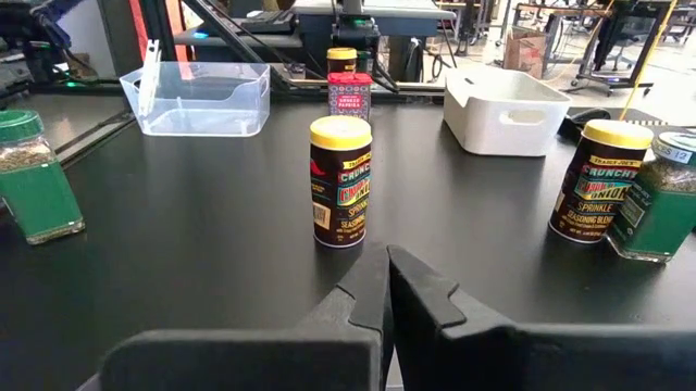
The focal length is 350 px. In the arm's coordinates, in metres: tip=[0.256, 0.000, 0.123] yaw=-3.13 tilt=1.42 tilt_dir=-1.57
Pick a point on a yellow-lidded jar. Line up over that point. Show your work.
Yellow-lidded jar: pixel (339, 131)
Where the gripper would land: below the picture
Gap right in the picture ≈ -0.020 m
Gap up in the picture ≈ 0.179 m
Picture right, in the arm's axes = (cos(yaw), sin(yaw)) = (cos(-3.13), sin(-3.13)) = (-1.000, -0.012)
Picture up, in the arm's axes = (-sin(yaw), cos(yaw)) = (0.012, -1.000)
Move = gap right * picture right + gap up * picture up = -0.020 * (-1.000, -0.012) + 0.179 * (0.012, -1.000) = (0.022, -0.179) m
New position = tip + move = (0.256, 0.000) + (0.022, -0.179) = (0.278, -0.179) m
Distance to move = sqrt(0.022^2 + (-0.179)^2) = 0.180 m
Lined up already (within 0.02 m)? 0.180 >= 0.02, so no
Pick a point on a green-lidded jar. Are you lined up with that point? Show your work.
Green-lidded jar: pixel (37, 194)
Where the gripper would land: below the picture
Gap right in the picture ≈ -0.279 m
Gap up in the picture ≈ 0.178 m
Picture right, in the arm's axes = (cos(yaw), sin(yaw)) = (cos(-3.13), sin(-3.13)) = (-1.000, -0.012)
Picture up, in the arm's axes = (-sin(yaw), cos(yaw)) = (0.012, -1.000)
Move = gap right * picture right + gap up * picture up = -0.279 * (-1.000, -0.012) + 0.178 * (0.012, -1.000) = (0.281, -0.175) m
New position = tip + move = (0.256, 0.000) + (0.281, -0.175) = (0.537, -0.175) m
Distance to move = sqrt(0.281^2 + (-0.175)^2) = 0.331 m
Lined up (within 0.02 m)? 0.331 >= 0.02, so no
